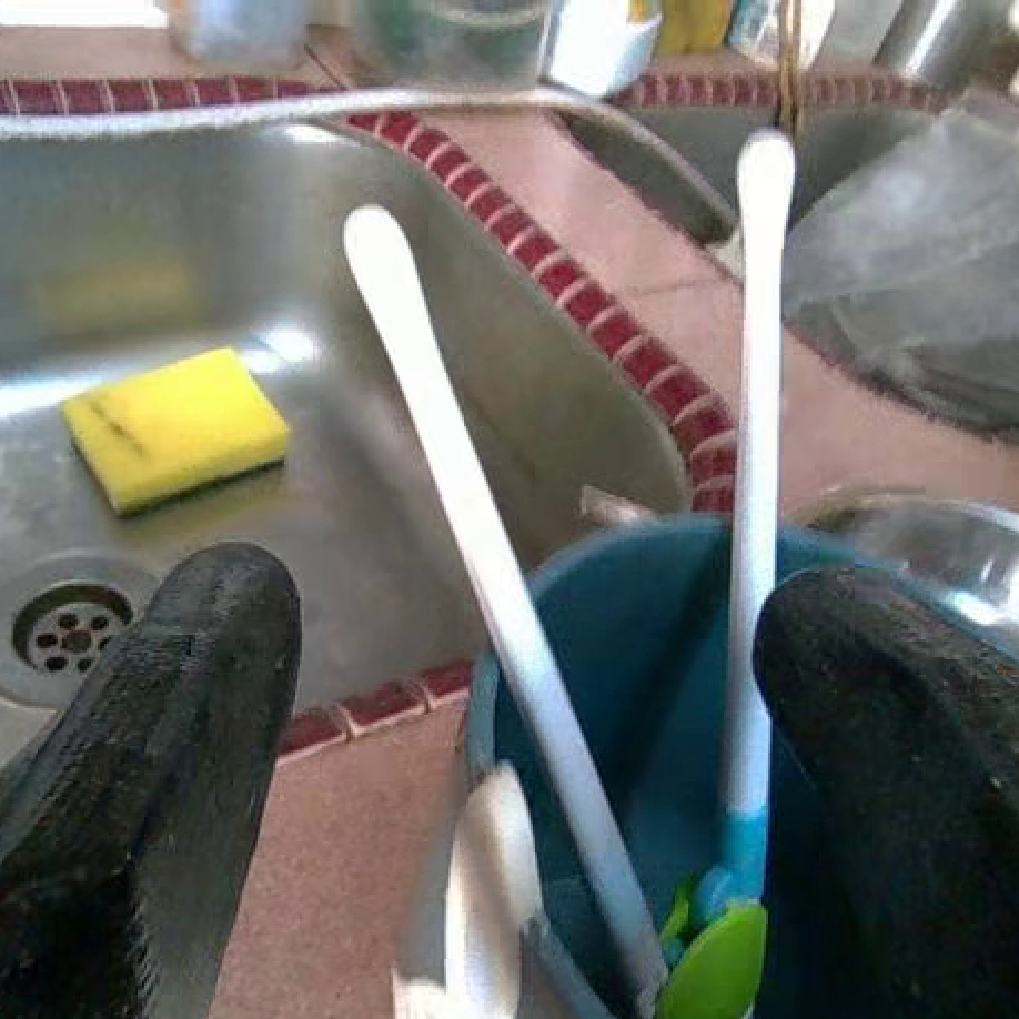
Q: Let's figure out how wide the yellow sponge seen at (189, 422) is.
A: 9.3 cm
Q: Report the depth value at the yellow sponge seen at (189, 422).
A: 44.9 cm
